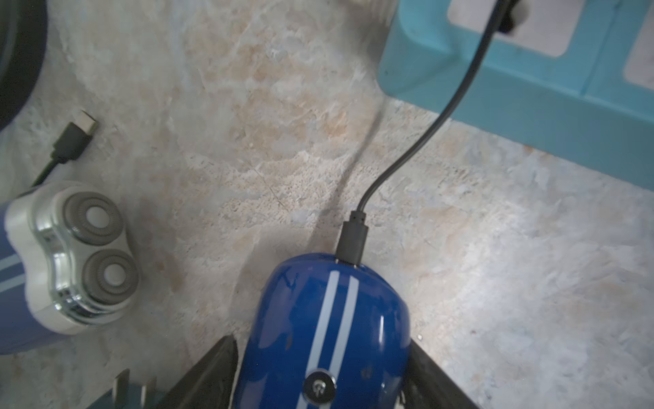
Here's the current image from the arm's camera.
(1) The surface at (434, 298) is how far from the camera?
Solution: 9.2cm
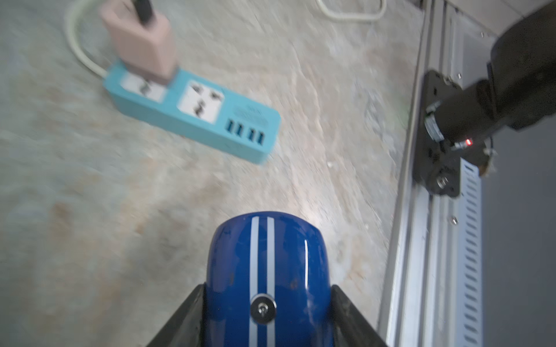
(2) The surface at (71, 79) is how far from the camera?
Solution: 18.6cm
